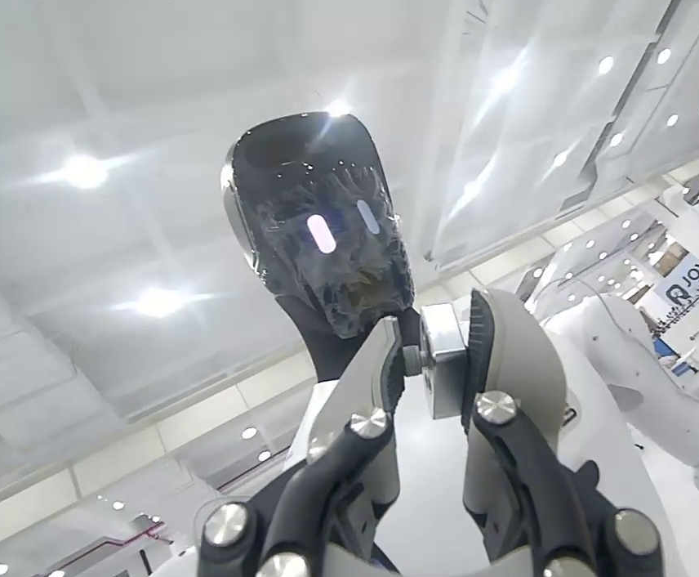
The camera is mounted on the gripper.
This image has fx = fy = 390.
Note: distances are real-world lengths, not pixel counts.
Measured point to point, point (x=327, y=220) and point (x=283, y=339) are 5.2 metres apart.
Measured point to point, point (x=88, y=266) and point (x=431, y=12) are 3.8 metres apart.
Measured point to point, point (x=360, y=41) and point (x=304, y=6) are 0.5 metres apart.
From the lens, point (x=431, y=12) is about 3.4 metres away.
